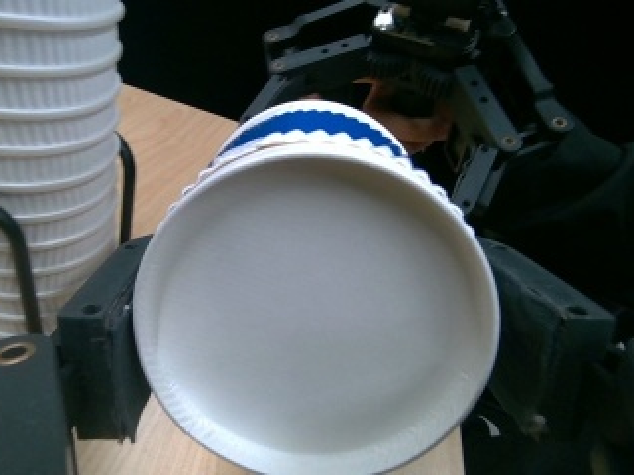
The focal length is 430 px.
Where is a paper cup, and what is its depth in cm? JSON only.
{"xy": [314, 303], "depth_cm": 7.5}
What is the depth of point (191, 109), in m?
0.58
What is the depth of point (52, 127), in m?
0.15
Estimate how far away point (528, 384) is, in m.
0.07
